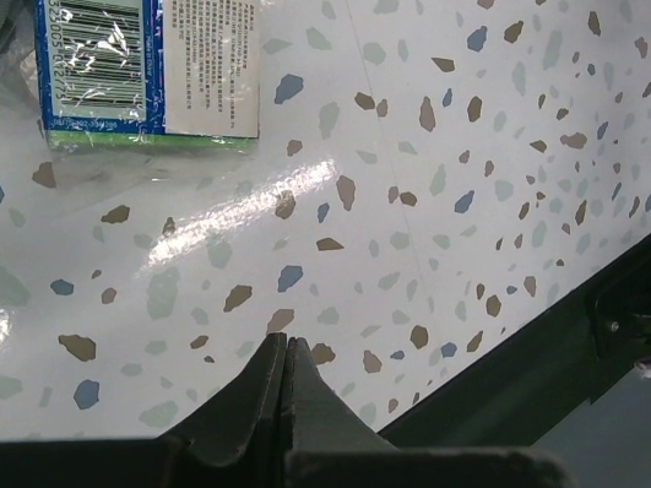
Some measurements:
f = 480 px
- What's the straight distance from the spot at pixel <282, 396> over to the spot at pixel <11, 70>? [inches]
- 7.3 inches.
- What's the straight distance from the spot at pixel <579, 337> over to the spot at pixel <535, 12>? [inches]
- 10.5 inches.
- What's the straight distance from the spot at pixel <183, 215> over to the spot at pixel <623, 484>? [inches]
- 22.1 inches.
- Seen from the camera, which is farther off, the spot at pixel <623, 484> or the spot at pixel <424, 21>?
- The spot at pixel <623, 484>.
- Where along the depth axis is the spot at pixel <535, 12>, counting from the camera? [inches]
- 12.8 inches.
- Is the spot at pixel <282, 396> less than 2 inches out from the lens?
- No.
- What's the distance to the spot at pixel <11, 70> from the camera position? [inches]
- 7.6 inches.
